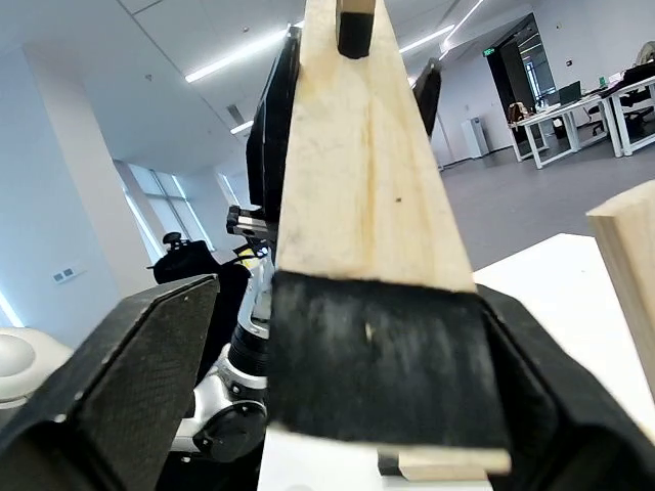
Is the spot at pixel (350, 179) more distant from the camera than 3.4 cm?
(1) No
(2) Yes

2

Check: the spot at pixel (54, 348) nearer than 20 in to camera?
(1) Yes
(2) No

1

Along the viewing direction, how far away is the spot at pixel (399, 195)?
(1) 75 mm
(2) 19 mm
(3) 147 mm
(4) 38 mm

1

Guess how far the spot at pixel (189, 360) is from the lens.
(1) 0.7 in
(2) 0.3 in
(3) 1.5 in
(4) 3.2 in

4

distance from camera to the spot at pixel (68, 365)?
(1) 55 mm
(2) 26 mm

1

